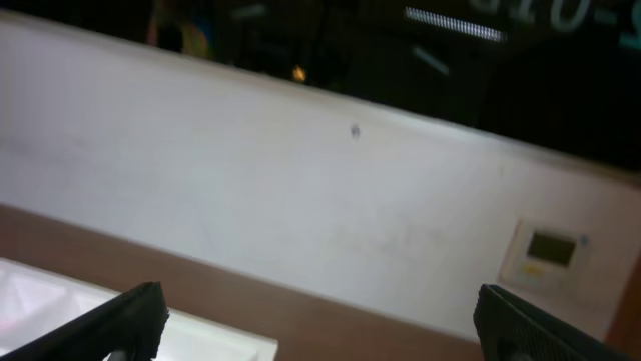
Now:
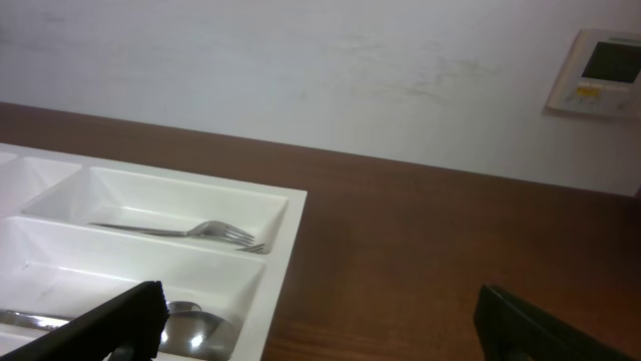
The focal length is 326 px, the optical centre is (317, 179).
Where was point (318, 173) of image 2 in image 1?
[289, 317]
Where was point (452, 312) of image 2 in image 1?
out of view
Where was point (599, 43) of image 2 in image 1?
[535, 233]
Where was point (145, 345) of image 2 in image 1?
on the gripper
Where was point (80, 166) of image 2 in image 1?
[63, 291]
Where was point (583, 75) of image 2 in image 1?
[527, 254]
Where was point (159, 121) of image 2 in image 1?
[146, 240]
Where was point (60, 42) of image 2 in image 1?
[79, 159]
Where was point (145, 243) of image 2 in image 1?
out of view
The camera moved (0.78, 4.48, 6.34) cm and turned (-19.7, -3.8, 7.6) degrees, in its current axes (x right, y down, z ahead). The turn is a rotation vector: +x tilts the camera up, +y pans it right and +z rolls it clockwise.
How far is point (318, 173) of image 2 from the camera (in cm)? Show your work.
Same point in image 1: (289, 317)
Lens distortion: small
Corrected for the turn = (289, 317) rotated by (19.7, 3.8, -7.6) degrees = (322, 198)
Disparity in y = 198 - 173 = 25 px
Pixels from centre = 198 - 179 = 19 px
Depth = (focal length * move down - pixels from centre * move ahead) / disparity = (326 * 4.48 - 19 * 6.34) / 25 = (1460.48 - 120.46) / 25 = 1340.02 / 25 = 53.6 cm
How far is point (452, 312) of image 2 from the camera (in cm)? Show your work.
Same point in image 1: out of view, so can't triangulate
Depth ~ 31.4 cm
